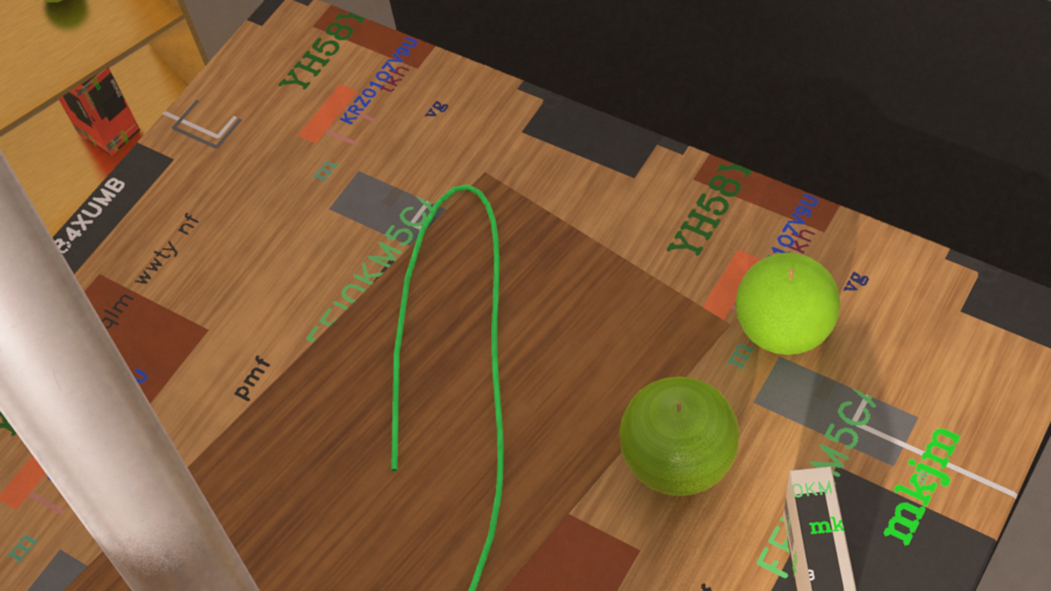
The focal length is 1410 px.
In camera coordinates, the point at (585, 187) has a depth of 44in.
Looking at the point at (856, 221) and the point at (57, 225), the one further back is the point at (57, 225).
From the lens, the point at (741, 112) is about 51in away.
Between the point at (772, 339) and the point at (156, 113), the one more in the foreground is the point at (772, 339).
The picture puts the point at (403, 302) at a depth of 42in.
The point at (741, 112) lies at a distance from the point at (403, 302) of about 16in.
